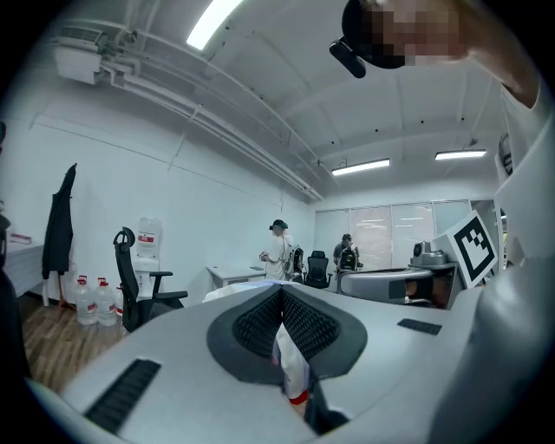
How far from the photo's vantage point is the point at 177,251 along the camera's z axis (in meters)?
1.446

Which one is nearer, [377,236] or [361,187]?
[377,236]

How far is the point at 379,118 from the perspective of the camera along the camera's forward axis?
5.632 feet

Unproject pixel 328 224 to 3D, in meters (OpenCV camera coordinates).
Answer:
(1.403, 0.131, 3.495)

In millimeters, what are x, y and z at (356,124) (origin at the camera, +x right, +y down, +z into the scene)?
(1563, -1881, 2017)

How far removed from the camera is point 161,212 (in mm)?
1323

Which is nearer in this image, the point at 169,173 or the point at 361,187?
the point at 169,173

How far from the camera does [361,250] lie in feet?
9.247

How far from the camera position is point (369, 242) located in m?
2.718

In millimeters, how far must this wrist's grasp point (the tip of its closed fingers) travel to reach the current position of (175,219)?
1897

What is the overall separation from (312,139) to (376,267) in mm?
3321

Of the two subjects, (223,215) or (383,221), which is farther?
(383,221)

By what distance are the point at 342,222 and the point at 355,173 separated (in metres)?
1.419

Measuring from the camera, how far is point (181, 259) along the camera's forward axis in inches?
58.35

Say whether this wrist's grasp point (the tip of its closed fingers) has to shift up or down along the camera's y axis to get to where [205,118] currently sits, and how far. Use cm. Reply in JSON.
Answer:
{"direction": "up", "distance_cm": 139.5}

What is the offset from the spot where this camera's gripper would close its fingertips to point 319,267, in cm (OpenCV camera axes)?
(97.3, 107.5, 277.8)

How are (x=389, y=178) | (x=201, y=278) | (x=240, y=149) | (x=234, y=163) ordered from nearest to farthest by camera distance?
(x=201, y=278) → (x=240, y=149) → (x=234, y=163) → (x=389, y=178)

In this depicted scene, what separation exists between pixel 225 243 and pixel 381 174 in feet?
12.605

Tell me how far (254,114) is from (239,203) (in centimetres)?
177.3

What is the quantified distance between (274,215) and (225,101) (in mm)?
2244

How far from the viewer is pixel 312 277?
2943mm

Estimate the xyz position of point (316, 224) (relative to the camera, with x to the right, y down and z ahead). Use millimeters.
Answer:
(1126, 138, 3745)

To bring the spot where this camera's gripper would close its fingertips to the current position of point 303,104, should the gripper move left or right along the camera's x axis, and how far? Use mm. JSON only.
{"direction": "right", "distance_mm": 418}

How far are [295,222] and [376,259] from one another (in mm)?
2199

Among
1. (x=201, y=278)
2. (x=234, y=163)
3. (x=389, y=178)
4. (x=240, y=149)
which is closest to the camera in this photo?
(x=201, y=278)

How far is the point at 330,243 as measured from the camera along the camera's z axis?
3.346 meters

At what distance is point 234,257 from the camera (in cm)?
208.4
